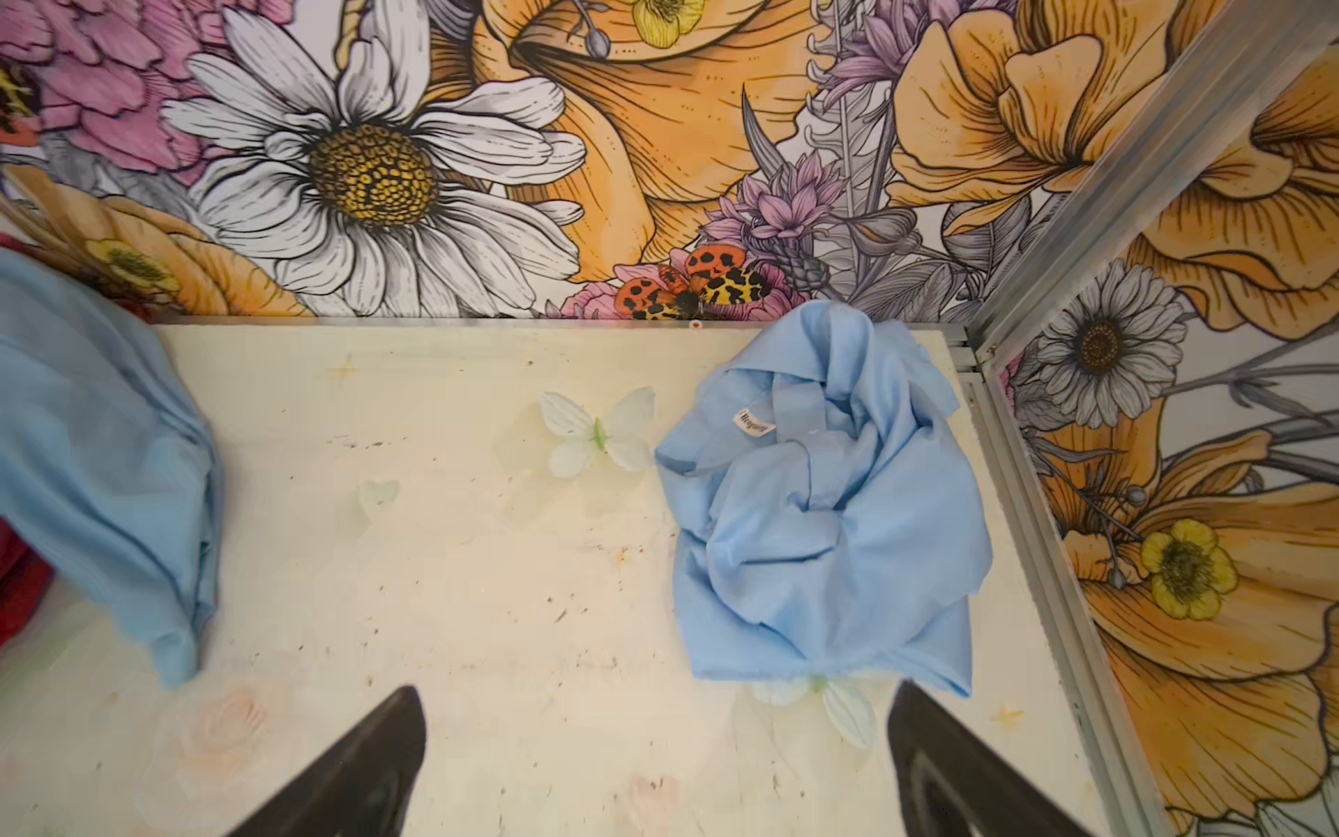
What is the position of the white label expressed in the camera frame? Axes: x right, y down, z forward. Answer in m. (0.070, -0.012, 0.365)
